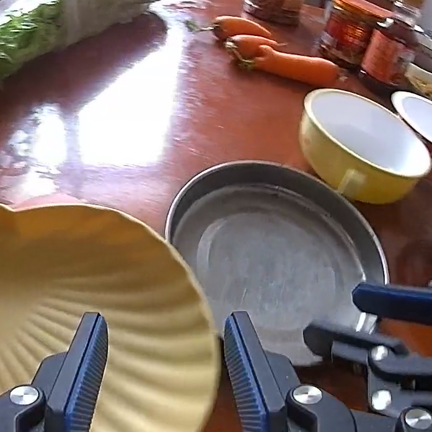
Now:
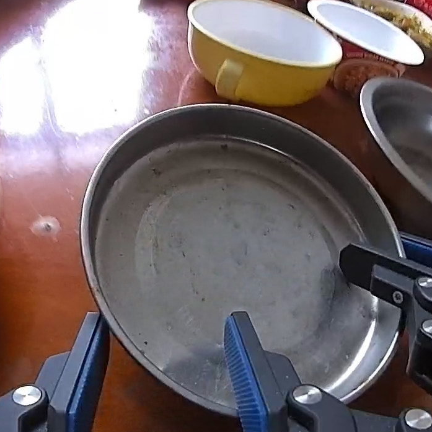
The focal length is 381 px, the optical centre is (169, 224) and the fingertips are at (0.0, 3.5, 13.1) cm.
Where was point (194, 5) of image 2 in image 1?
[310, 99]
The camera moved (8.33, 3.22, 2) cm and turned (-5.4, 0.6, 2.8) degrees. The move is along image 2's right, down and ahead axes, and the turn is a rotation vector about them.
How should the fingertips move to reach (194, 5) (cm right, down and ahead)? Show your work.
Match in image 1: (310, 99)
Lens distortion: too large to triangulate
Depth ≈ 24.4 cm
Right of the camera ≈ 1.8 cm
Down from the camera ≈ -15.9 cm
From the fingertips = (right, down, depth) − fingertips = (1.8, -15.9, 24.4) − (0.0, 3.5, 13.1) = (1.8, -19.4, 11.3) cm
Between the fingers? no
